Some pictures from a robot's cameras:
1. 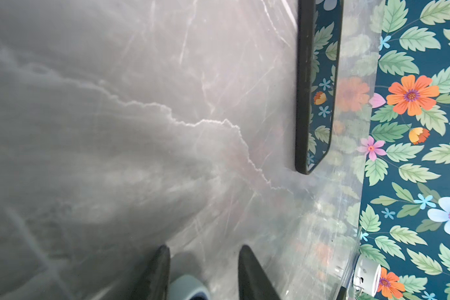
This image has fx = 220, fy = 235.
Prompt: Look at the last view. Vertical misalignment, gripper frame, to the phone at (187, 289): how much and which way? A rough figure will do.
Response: 1 centimeter down.

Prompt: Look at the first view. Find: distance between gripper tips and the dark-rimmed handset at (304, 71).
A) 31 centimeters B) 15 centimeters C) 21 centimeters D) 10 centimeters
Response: B

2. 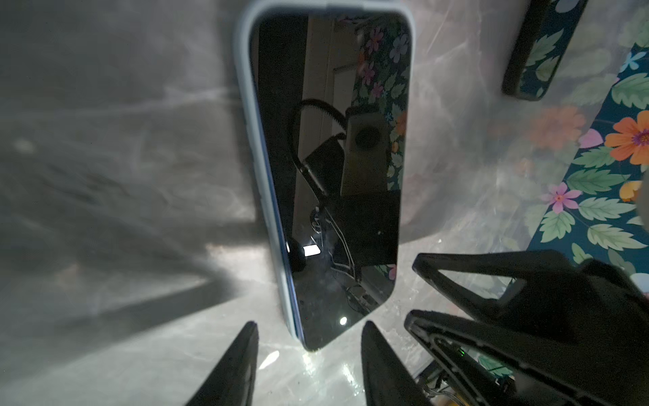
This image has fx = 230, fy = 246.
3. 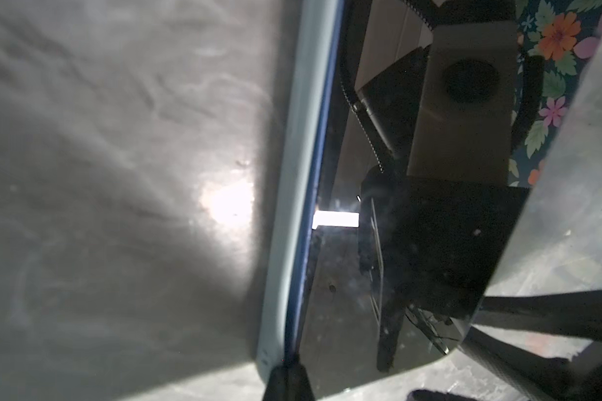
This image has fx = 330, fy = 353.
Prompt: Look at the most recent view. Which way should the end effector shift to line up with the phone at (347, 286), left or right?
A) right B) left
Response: A

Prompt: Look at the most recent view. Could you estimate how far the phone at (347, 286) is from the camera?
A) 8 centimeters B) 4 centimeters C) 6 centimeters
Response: A

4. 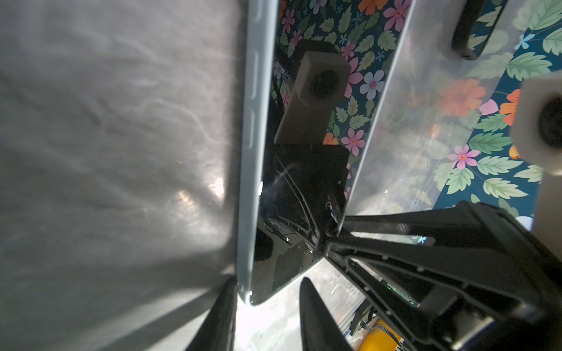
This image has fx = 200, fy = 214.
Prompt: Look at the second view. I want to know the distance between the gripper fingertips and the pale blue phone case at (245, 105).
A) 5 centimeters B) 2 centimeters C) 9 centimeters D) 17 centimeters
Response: C

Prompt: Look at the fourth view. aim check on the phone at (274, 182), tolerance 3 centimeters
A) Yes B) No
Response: B

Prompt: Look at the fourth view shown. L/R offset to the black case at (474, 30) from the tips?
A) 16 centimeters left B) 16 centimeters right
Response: B

